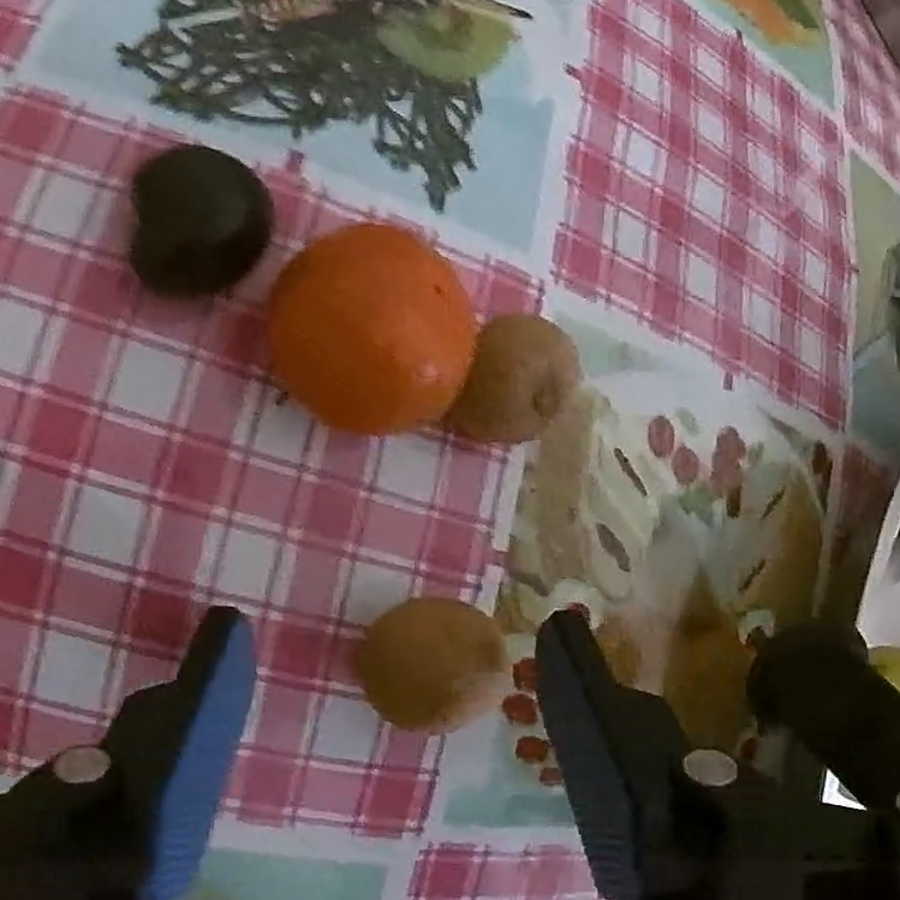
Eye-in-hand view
[request] If the brown kiwi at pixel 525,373 stays put and the dark fruit at pixel 204,210 is nudged so they touch, which way is the dark fruit at pixel 204,210 nudged, right or left, as the camera sees it?
[reply] Right
[request] Which piece, left or right, would the brown kiwi land in if the picture were sliced top to bottom at a point between the dark fruit at pixel 204,210 and the brown kiwi?
[reply] Right
